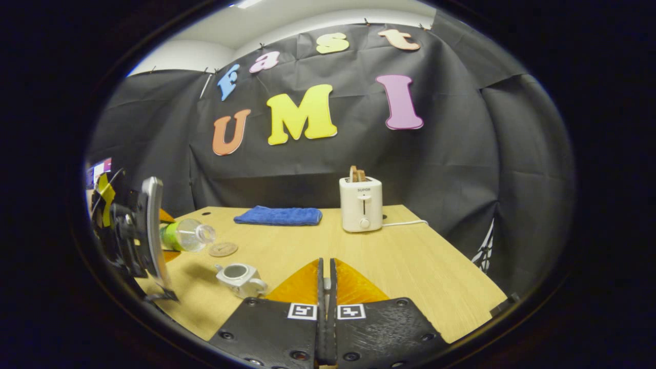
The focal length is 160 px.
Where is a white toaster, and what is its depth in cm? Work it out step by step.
Pixel: (361, 193)
Edge pixels: (340, 205), (382, 203)
Size in the image = √((382 - 340)² + (205 - 203)²) = 42 px
Actual size ≈ 12.5 cm
Distance from the camera = focal length × actual size / size in the image = 160 × 12.5 / 42 = 47.6 cm
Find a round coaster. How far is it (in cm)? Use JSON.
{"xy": [224, 249], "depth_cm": 36.1}
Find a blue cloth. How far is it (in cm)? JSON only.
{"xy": [260, 216], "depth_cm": 62.3}
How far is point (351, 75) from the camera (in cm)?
59.1
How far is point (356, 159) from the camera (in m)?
0.662
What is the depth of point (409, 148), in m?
0.592
